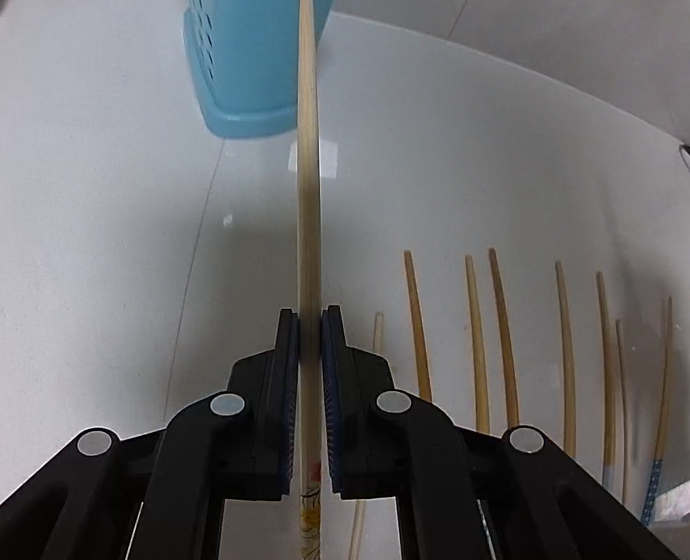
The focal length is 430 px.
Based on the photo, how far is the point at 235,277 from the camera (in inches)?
9.49

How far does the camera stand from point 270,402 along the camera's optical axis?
0.272 ft

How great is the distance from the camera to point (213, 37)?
0.684ft

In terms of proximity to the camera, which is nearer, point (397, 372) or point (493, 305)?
point (397, 372)

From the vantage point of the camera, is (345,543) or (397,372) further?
(397,372)

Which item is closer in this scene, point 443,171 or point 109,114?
point 109,114

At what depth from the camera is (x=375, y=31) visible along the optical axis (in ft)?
1.216

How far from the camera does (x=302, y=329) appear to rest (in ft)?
0.379

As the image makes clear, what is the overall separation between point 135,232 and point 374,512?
0.213m

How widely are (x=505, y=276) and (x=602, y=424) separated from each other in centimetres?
14.1

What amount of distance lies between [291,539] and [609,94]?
571 millimetres

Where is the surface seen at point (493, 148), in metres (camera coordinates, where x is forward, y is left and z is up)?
(0.344, -0.132, 0.111)

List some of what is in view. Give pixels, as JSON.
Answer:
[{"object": "chopstick", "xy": [308, 183]}]

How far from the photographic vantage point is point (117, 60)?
0.280 m

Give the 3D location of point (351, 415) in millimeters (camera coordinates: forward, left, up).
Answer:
(78, -2, -26)

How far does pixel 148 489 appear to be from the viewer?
0.186 ft

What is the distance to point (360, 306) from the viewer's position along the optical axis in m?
0.255

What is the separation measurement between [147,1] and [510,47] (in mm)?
387
